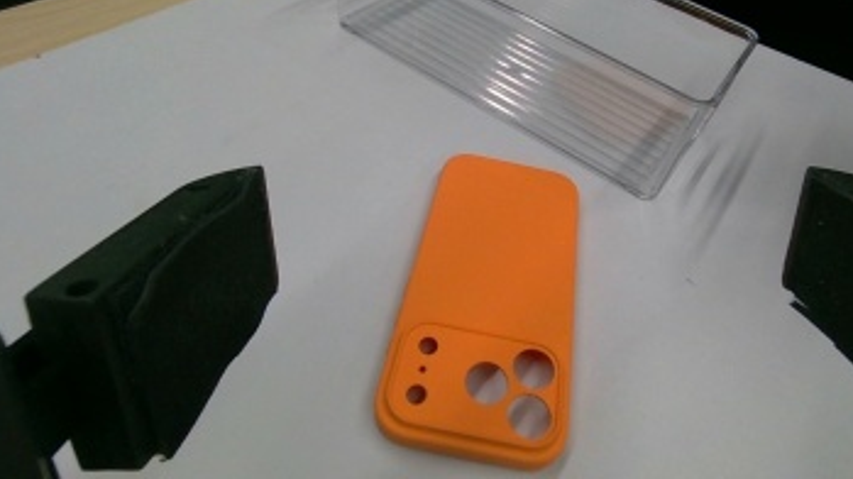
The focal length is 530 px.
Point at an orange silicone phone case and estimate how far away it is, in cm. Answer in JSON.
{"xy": [475, 375], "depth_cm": 21.9}
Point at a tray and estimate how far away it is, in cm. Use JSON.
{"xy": [578, 50], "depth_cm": 27.3}
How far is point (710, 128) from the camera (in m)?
0.365
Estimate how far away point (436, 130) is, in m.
0.321
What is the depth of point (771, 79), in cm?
41.8
